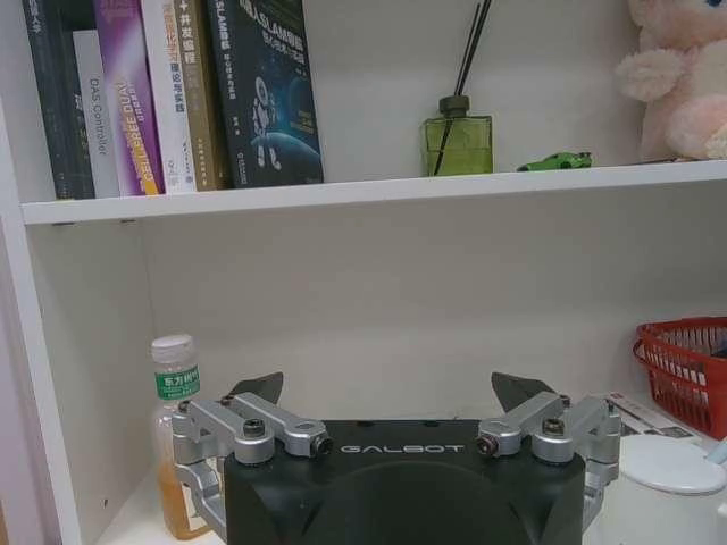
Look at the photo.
Range to pixel (x=291, y=249)? In cm, please. Answer: Estimated at 64.5 centimeters.
Range to pixel (x=347, y=304)? In cm, please. Answer: Estimated at 66.3 centimeters.
Range to pixel (x=300, y=296)? In cm, please. Answer: Estimated at 65.6 centimeters.
